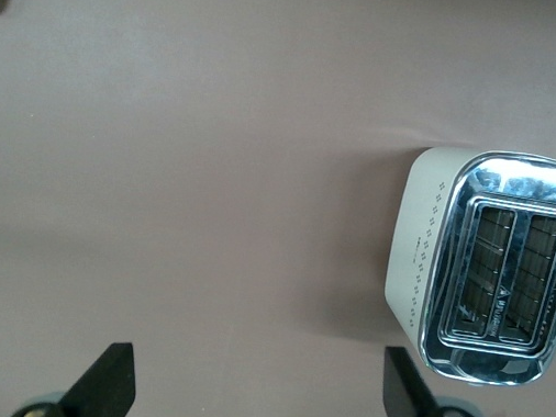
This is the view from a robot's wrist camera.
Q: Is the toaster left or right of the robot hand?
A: right
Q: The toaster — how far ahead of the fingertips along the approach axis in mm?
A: about 284 millimeters
